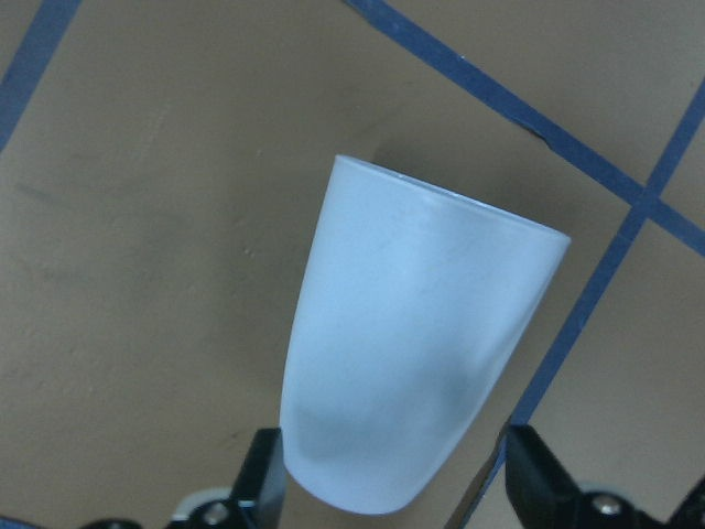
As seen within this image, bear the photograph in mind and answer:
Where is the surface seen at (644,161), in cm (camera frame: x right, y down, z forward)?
(12.8, -4.6, 22.5)

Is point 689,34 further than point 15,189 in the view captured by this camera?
Yes

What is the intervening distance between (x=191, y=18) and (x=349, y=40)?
57 millimetres

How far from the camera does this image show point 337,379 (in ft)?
0.531

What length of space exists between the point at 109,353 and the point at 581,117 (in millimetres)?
212

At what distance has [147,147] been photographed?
0.598 ft

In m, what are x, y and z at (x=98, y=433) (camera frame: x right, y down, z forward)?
(-0.098, 0.064, 0.195)

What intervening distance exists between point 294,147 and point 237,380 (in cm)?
9.4

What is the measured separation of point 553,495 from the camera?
4.52 inches

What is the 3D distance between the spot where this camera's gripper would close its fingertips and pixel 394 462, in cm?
1.2

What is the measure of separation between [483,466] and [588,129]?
0.512 ft

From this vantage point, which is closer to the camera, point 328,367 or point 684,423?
point 328,367

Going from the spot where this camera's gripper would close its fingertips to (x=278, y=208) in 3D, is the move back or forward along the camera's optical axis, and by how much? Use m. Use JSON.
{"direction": "forward", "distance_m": 0.035}

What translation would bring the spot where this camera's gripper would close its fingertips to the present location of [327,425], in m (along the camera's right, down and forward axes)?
(-0.021, -0.006, 0.004)

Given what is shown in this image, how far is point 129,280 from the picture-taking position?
0.619 ft

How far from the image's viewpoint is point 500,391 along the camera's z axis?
0.229 meters

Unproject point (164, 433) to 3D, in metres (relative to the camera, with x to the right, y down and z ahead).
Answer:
(-0.074, 0.066, 0.201)

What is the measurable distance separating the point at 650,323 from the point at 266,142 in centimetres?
19.3

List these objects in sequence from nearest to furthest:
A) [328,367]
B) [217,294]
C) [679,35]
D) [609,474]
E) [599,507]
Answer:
[599,507], [328,367], [217,294], [679,35], [609,474]

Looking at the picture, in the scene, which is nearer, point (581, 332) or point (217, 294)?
point (217, 294)

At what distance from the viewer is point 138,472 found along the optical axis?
20.1 centimetres

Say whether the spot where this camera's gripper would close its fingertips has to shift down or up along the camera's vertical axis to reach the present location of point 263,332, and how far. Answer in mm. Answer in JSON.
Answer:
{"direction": "up", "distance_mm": 32}

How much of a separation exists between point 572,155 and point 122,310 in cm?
19.2

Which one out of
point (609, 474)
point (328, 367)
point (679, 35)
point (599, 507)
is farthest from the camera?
point (609, 474)

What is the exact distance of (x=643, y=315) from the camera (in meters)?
0.238

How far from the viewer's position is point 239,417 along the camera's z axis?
20.6 centimetres

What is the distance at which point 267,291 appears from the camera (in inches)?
7.86
